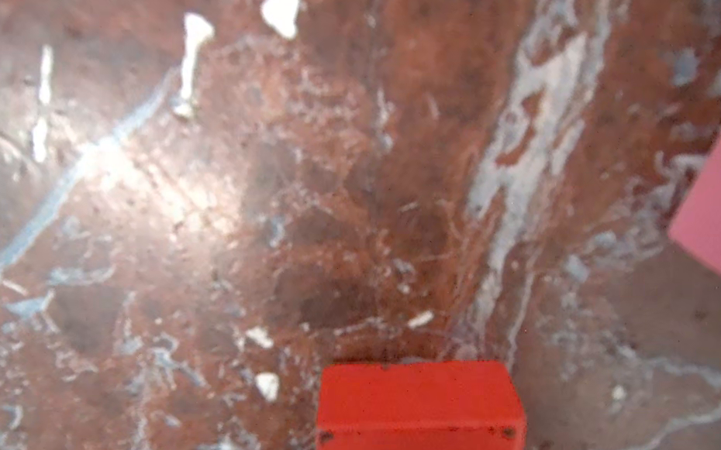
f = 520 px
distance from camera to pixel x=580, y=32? approximately 0.068 meters
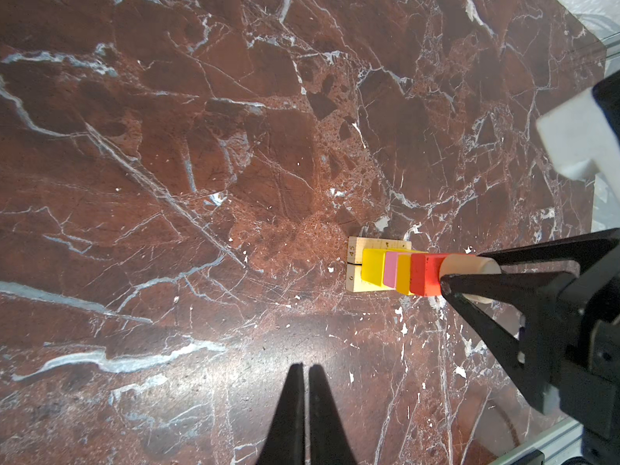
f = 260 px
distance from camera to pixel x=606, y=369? approximately 0.098 meters
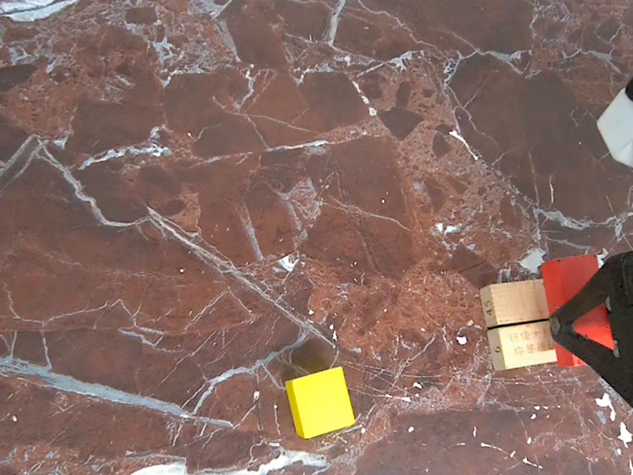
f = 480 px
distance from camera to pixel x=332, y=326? approximately 0.301 meters
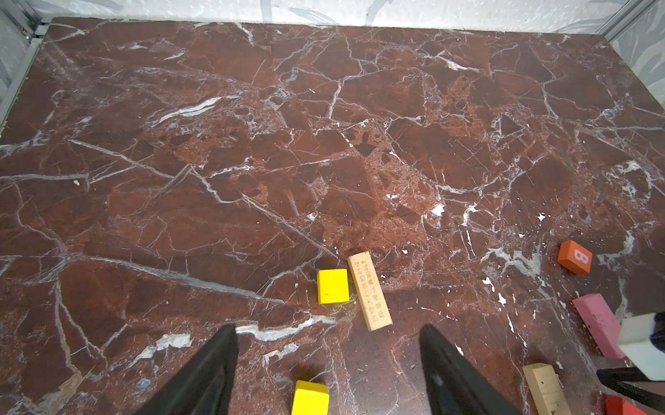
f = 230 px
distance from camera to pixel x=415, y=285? approximately 0.279 meters
